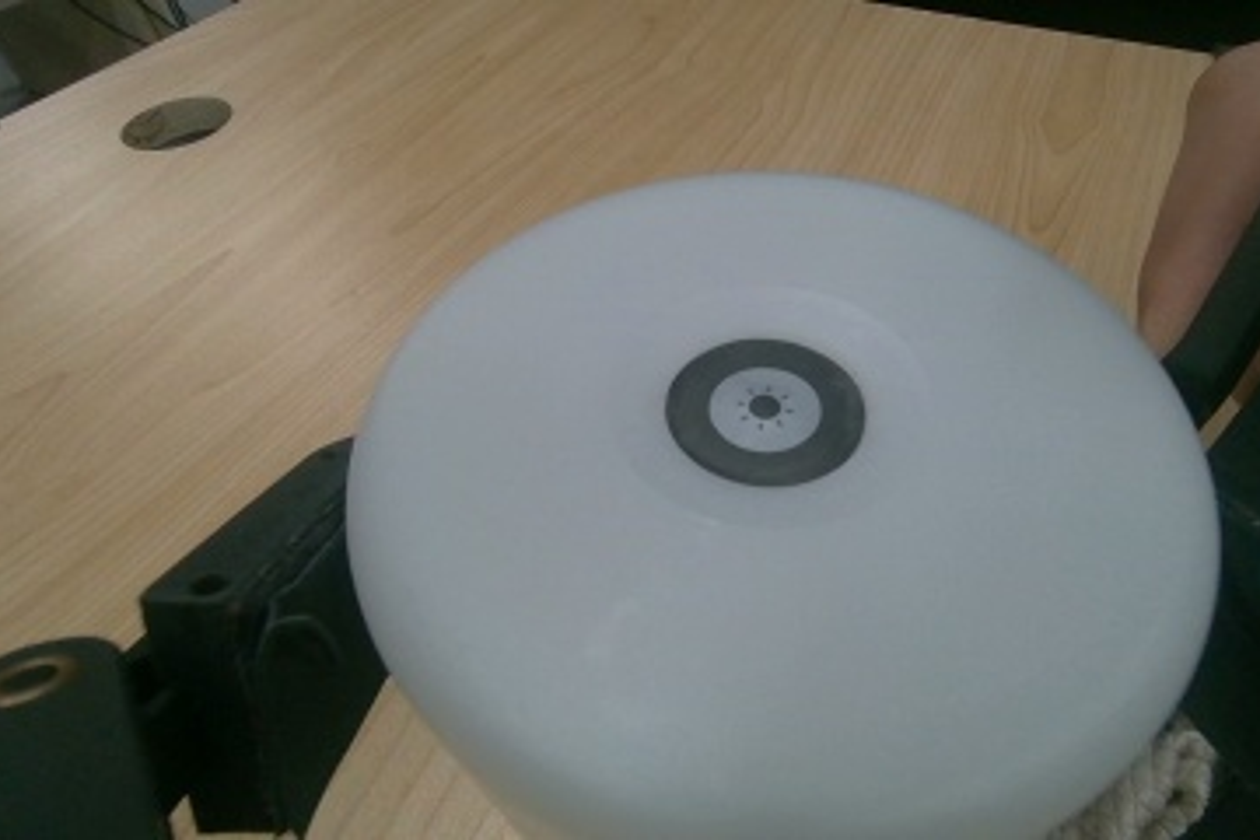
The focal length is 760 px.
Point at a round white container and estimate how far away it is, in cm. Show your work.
Position in the image: (785, 509)
Edges: (348, 507), (1212, 507)
Apparent size = 1212 - 348 = 864 px
Actual size ≈ 7.1 cm
Depth = focal length * actual size / apparent size = 760 * 7.1 / 864 = 6.2 cm
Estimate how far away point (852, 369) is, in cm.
6.9
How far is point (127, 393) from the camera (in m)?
0.243
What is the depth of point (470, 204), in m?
0.304
